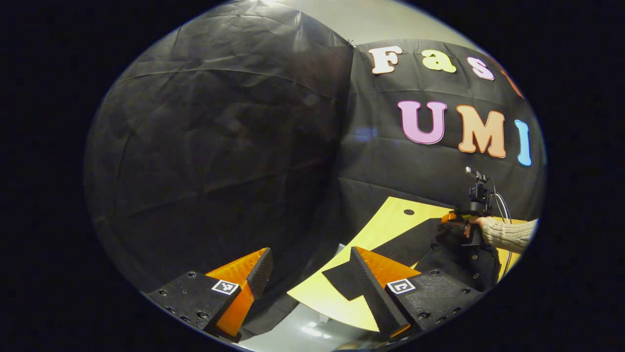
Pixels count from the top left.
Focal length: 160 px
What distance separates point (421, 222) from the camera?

Seen from the camera, point (421, 222) lies at a depth of 0.503 m.

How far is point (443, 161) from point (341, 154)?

The straight-line distance between point (443, 161) and point (341, 154) is 0.722 m.

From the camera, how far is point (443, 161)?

The camera is separated from point (443, 161) by 0.663 m.

